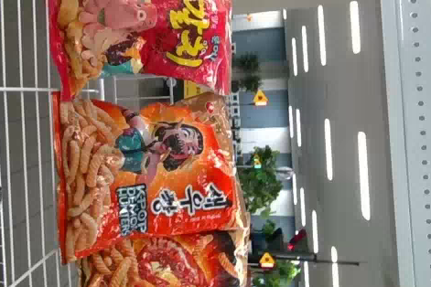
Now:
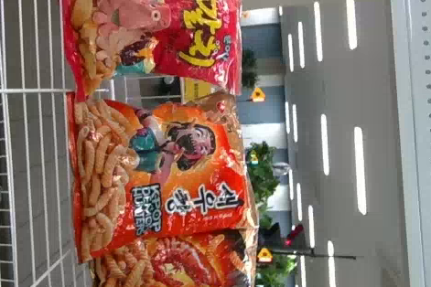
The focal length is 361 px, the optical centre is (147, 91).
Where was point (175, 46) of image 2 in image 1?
[162, 46]
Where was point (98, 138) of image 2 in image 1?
[83, 138]
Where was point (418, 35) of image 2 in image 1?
[409, 36]
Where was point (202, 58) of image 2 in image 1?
[189, 59]
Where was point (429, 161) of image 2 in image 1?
[420, 165]
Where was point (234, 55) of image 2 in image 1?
[223, 55]
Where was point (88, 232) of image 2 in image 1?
[72, 232]
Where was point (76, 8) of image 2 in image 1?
[62, 8]
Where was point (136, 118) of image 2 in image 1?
[123, 118]
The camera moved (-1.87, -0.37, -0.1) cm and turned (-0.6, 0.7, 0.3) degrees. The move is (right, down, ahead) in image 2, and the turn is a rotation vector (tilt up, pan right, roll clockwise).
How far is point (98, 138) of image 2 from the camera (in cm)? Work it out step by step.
In image 1: (83, 138)
Lens distortion: small
With the camera's turn undone = (83, 138) rotated by (0.6, -0.7, -0.3) degrees = (79, 135)
Disparity in x = 79 − 98 = -19 px
Pixels from centre = 79 − 147 = -68 px
Depth = (focal length × move right − pixels from centre × move ahead) / disparity = (361 × (-1.87) − (-68) × (-0.1)) / (-19) = (-675.07 − 6.8) / (-19) = -681.87 / (-19) = 35.9 cm
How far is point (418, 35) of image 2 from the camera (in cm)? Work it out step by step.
In image 1: (409, 36)
Lens distortion: small
With the camera's turn undone = (409, 36) rotated by (0.6, -0.7, -0.3) degrees = (402, 31)
Disparity in x = 402 − 418 = -16 px
Pixels from centre = 402 − 147 = 255 px
Depth = (focal length × move right − pixels from centre × move ahead) / disparity = (361 × (-1.87) − 255 × (-0.1)) / (-16) = (-675.07 − (-25.5)) / (-16) = -649.57 / (-16) = 40.6 cm
